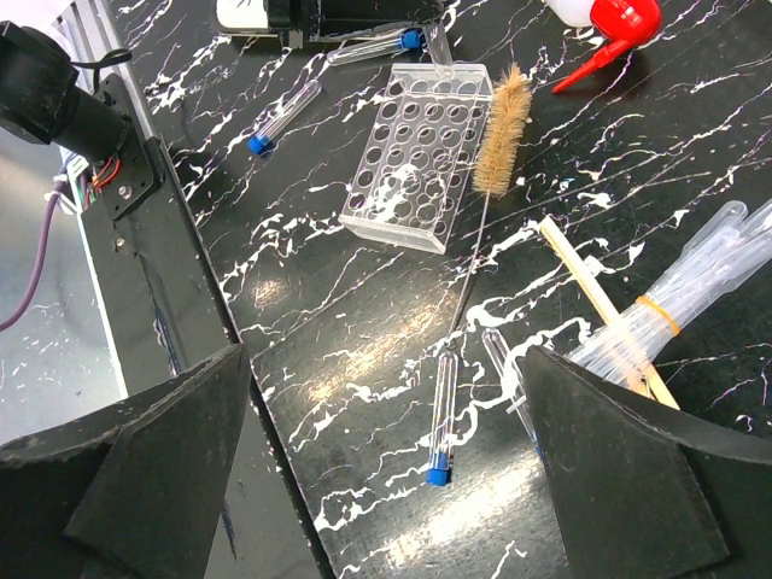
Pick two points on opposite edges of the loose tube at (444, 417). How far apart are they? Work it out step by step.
Actual size ≈ 8.9 cm
Opposite edges: (438, 485), (451, 347)
Size in the image = √((451 − 438)² + (485 − 347)²) = 139 px
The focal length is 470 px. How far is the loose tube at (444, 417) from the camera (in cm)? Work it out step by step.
Depth = focal length × actual size ÷ size in the image = 470 × 8.9 ÷ 139 = 30.1 cm
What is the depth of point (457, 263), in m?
0.34
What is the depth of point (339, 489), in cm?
33.2
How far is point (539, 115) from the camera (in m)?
0.34
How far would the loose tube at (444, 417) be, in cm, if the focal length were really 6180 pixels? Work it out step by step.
Depth = focal length × actual size ÷ size in the image = 6180 × 8.9 ÷ 139 = 395.7 cm
